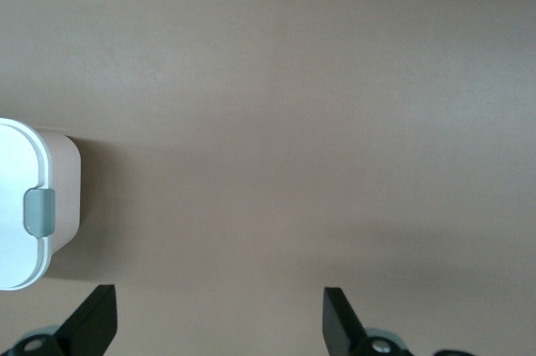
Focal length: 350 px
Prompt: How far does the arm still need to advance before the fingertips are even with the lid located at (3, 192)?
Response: About 30.0 centimeters along the axis.

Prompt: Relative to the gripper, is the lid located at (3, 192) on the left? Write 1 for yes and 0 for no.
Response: 1

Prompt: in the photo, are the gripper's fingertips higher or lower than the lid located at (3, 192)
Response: In the photo, the gripper's fingertips appear lower than the lid located at (3, 192).

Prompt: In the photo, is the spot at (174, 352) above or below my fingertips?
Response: The spot at (174, 352) appears below the fingertips in the photo.

